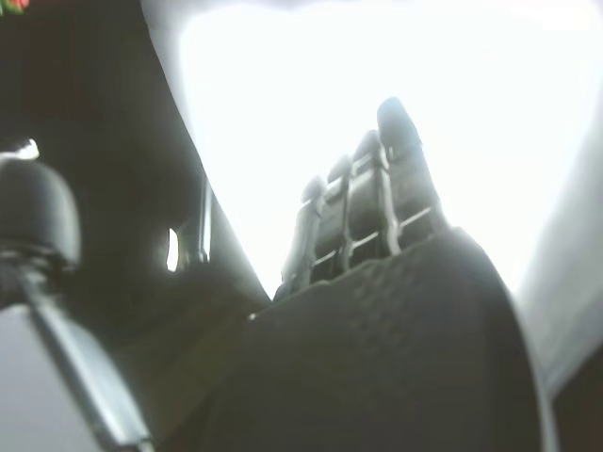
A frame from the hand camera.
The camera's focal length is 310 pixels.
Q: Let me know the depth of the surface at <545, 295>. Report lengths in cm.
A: 39.8 centimeters
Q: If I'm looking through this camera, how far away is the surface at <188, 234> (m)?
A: 0.645 meters
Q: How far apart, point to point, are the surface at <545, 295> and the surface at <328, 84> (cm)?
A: 39.0 centimeters
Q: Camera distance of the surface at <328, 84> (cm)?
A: 40.1 centimeters
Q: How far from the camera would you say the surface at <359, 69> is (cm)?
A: 36.8 centimeters
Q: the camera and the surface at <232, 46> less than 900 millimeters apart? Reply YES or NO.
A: YES
